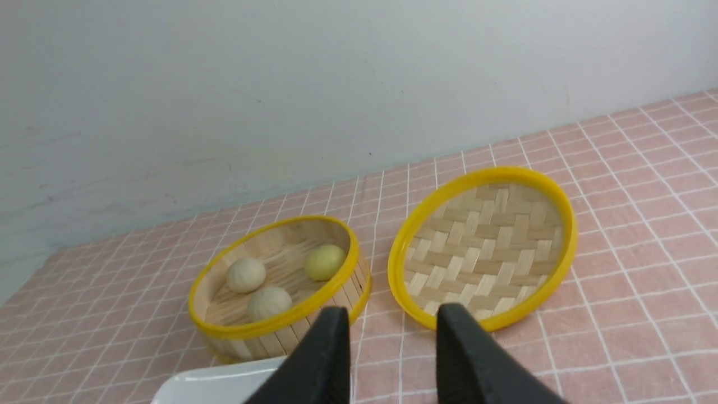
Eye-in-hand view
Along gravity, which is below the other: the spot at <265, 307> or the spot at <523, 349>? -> spot at <523, 349>
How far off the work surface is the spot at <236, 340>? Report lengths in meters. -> 0.051
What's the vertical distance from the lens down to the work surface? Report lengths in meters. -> 0.393
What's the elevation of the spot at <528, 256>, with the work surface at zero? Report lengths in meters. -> 0.032
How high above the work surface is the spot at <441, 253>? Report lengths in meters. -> 0.021
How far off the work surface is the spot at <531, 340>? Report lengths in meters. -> 0.000
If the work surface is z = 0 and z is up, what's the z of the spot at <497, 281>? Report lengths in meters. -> 0.017
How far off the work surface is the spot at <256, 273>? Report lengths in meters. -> 0.052
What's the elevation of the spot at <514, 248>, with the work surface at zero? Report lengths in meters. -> 0.032
